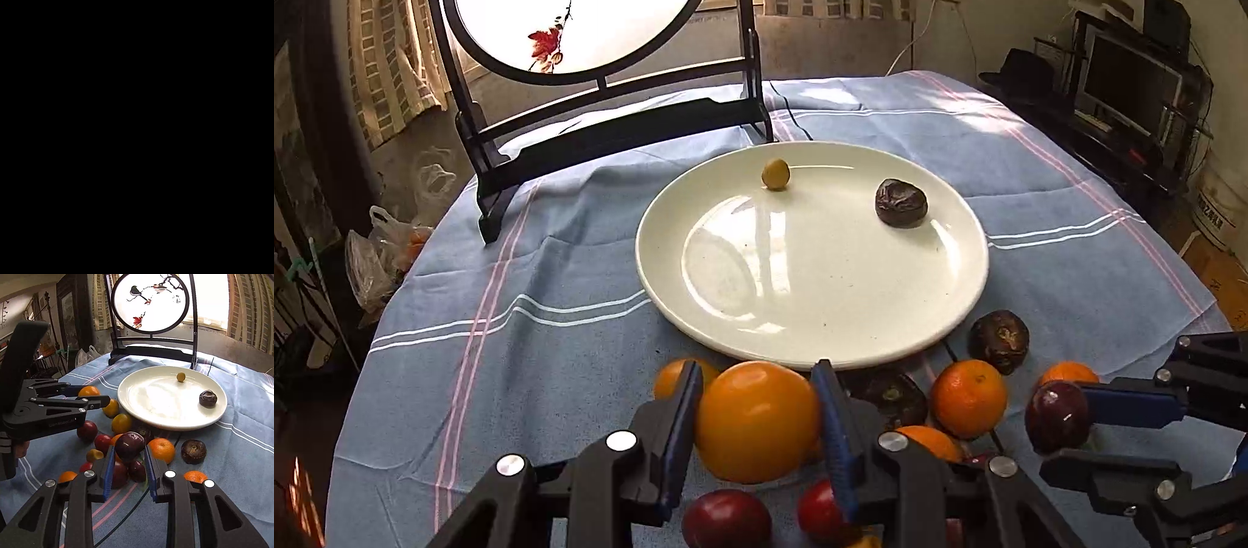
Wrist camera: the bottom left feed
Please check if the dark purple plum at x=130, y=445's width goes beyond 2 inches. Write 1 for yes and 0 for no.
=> 0
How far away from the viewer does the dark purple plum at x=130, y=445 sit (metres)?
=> about 0.114 metres
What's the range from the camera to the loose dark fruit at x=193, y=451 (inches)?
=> about 6.8 inches
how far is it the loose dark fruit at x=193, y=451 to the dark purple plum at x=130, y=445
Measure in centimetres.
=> about 11.3 centimetres
